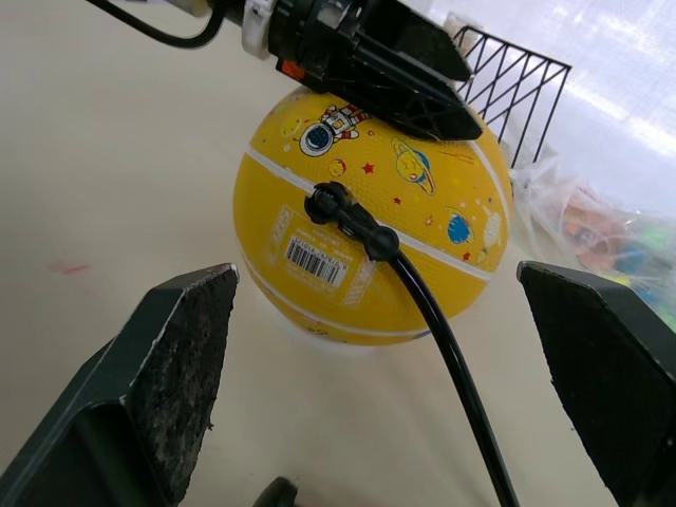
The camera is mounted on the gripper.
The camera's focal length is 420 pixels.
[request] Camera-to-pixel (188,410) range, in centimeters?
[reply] Looks like 7.5 cm.
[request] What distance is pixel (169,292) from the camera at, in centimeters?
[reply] Depth: 7.2 cm.
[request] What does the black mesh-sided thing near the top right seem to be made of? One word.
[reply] Wire
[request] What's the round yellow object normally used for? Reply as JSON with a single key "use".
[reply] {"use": "playing games, such as bouncing or throwing"}
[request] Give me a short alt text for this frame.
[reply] Yellow space-themed ball near black gripper jaws
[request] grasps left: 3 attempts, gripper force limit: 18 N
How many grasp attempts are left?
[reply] 3 attempts
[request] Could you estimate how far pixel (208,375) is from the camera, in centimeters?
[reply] About 8.6 cm.
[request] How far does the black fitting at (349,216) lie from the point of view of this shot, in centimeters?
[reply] 18.0 cm, roughly.
